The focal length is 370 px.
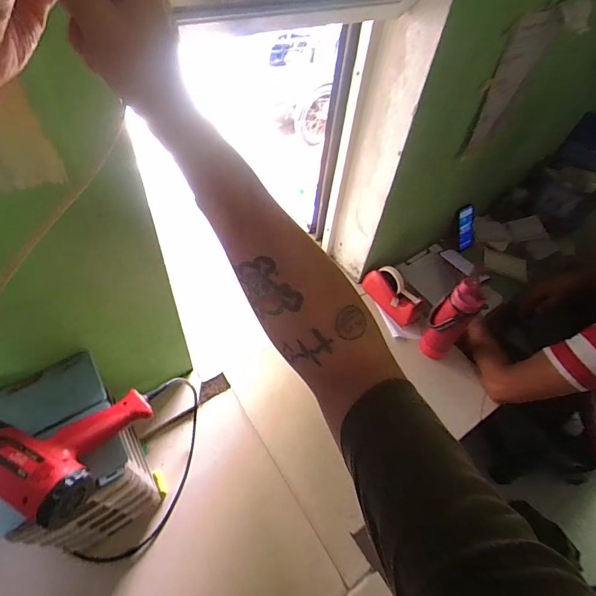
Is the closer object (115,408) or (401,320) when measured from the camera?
(115,408)

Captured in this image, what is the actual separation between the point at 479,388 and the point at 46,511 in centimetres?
96.8

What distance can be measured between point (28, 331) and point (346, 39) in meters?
0.851

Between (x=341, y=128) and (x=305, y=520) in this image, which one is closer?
(x=305, y=520)

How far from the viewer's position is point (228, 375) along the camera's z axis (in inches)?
38.41

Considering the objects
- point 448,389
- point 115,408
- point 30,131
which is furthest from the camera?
point 448,389

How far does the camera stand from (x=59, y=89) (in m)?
0.380

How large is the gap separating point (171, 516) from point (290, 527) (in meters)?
0.243

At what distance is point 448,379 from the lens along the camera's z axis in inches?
40.33

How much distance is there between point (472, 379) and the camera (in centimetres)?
102.8

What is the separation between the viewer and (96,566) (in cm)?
72.6

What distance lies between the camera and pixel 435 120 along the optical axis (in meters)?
0.994

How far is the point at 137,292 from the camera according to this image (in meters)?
0.649

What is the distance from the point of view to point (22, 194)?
0.422 metres

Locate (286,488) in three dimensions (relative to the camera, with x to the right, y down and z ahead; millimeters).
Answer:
(-25, 415, 843)

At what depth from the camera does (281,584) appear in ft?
2.439

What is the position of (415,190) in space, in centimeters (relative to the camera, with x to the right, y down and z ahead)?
(35.7, -32.8, 110.9)

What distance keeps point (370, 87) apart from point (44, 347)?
0.820 meters

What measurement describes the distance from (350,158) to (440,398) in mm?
695

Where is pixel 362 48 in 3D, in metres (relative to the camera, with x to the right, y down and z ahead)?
(0.136, -0.529, 0.755)

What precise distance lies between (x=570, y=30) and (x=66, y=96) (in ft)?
3.121

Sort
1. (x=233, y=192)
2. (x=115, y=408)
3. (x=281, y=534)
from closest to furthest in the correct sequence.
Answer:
(x=233, y=192) → (x=115, y=408) → (x=281, y=534)

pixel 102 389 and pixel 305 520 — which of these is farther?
pixel 305 520
